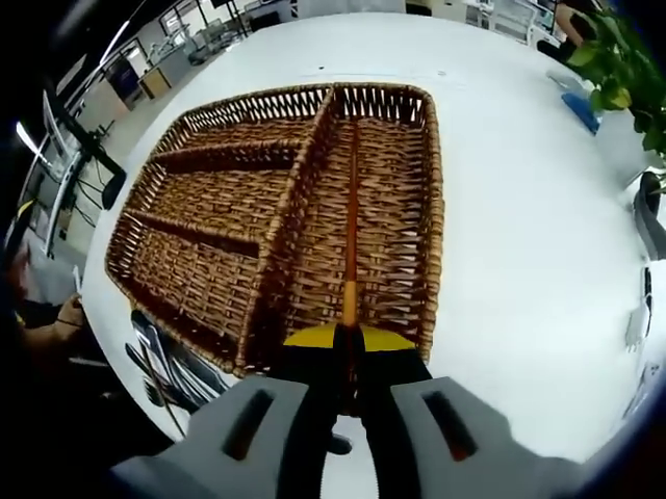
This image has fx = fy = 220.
**Question:** Tell me the distance from the viewpoint to the point at (471, 272). A rough figure will do. Say it as you would aloud.
**Answer:** Fifteen centimetres

**Question:** Tell me which of the point at (252, 59) and the point at (276, 280) sits nearer to the lens.
**Answer:** The point at (276, 280)

**Question:** Which sits further from the lens, the point at (463, 356) or the point at (231, 371)?
**Answer:** The point at (463, 356)

